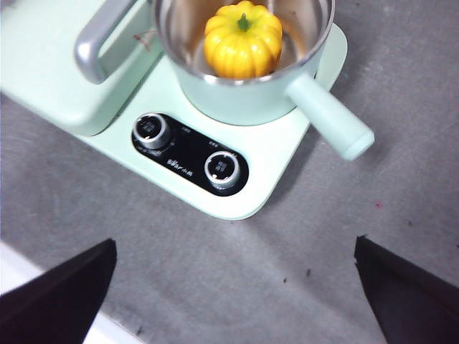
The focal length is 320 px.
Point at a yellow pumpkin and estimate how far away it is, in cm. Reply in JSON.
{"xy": [242, 41], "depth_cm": 30.4}
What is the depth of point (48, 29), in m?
0.349
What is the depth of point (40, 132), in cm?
41.5
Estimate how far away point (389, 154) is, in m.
0.375
